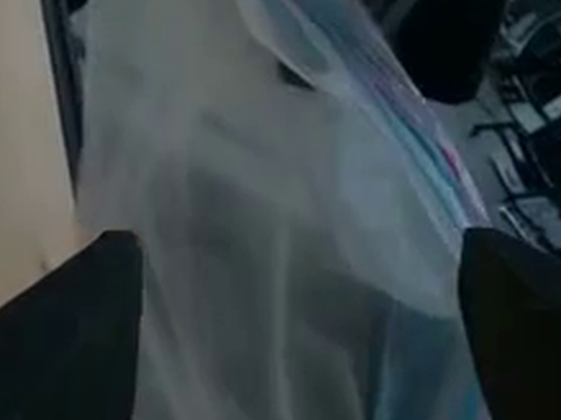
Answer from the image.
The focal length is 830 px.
Estimate the camera's range to the spot at pixel (375, 62).
=> 14.2 centimetres.
Is distance camera to the spot at pixel (516, 275) smaller than 7.3 centimetres?
=> No.
Is the spot at pixel (523, 295) nearer the camera than the spot at pixel (57, 75), or is it the reverse?
=> The spot at pixel (523, 295).
the depth at the spot at pixel (11, 382)?
=> 6.7 centimetres.
